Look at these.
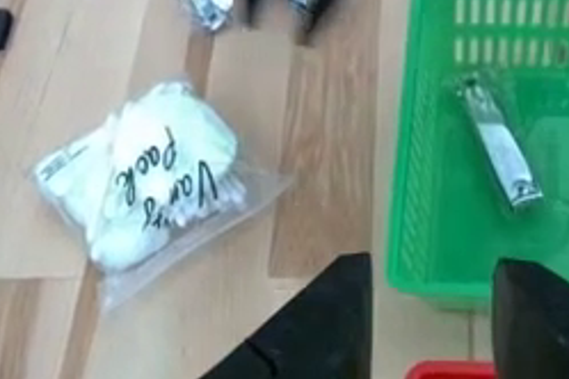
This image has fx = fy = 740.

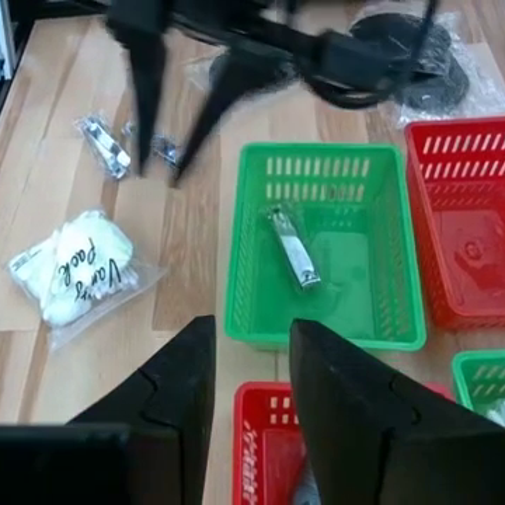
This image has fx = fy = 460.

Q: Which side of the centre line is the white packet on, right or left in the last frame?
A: Left
